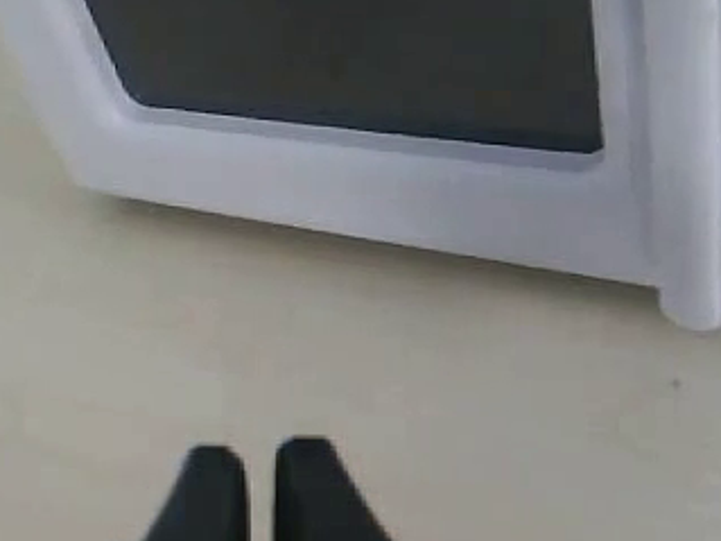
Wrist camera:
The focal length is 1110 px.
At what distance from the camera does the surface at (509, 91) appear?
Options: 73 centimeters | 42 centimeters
42 centimeters
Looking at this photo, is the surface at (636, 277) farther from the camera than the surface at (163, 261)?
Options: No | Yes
No
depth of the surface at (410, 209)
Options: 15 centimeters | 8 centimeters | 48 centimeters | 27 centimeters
48 centimeters
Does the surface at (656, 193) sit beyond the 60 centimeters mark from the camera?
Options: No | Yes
No
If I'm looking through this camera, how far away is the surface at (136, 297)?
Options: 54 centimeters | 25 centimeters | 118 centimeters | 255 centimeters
54 centimeters
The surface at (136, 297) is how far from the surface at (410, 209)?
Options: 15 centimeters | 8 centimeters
15 centimeters
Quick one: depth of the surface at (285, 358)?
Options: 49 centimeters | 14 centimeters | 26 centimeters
49 centimeters
